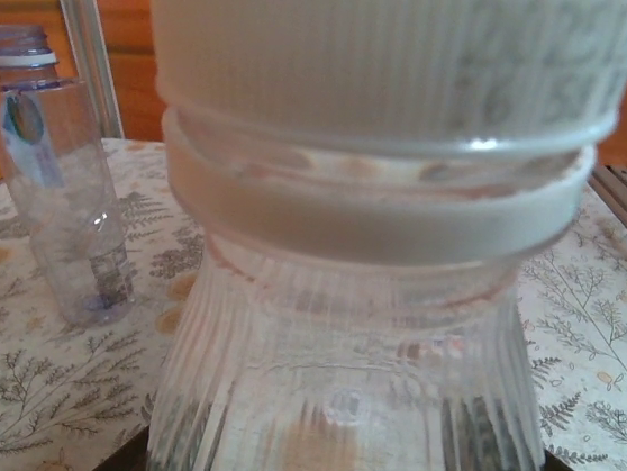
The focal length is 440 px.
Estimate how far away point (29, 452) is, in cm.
22.0
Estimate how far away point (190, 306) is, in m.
0.303
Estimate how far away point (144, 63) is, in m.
0.662
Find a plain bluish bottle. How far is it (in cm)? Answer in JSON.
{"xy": [42, 123], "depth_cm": 23.1}
